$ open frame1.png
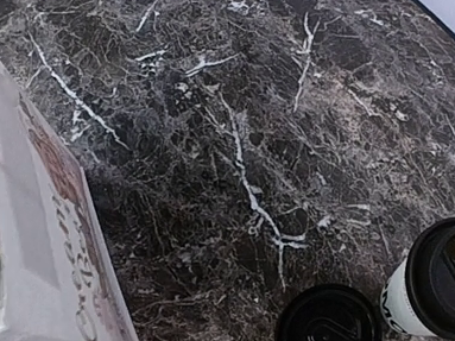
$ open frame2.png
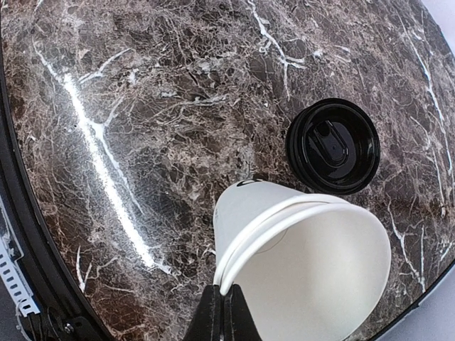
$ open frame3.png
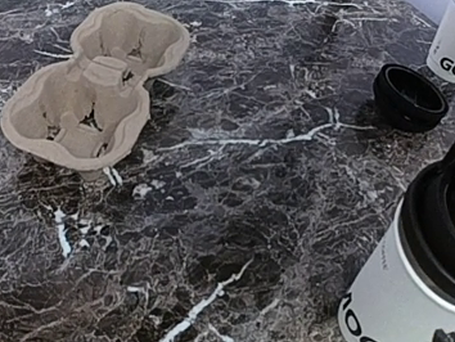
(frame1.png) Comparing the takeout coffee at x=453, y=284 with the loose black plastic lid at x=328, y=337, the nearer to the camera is the takeout coffee.
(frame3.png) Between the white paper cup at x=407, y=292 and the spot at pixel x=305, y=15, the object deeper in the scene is the spot at pixel x=305, y=15.
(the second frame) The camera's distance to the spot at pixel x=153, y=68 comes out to 0.242 m.
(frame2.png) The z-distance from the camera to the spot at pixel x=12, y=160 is 0.227 m.
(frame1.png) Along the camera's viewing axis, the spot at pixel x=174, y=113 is 0.452 m out.
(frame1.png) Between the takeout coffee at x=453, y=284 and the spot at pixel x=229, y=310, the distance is 0.195 m.
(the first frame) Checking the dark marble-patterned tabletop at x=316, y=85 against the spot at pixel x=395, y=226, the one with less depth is the spot at pixel x=395, y=226.
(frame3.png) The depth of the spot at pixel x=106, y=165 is 0.293 m.
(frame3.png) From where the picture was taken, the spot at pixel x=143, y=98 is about 0.337 m away.
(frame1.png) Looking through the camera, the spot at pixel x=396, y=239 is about 0.375 m away.
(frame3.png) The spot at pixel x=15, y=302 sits 0.257 m from the camera.
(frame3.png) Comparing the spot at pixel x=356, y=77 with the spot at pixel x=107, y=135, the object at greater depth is the spot at pixel x=356, y=77.
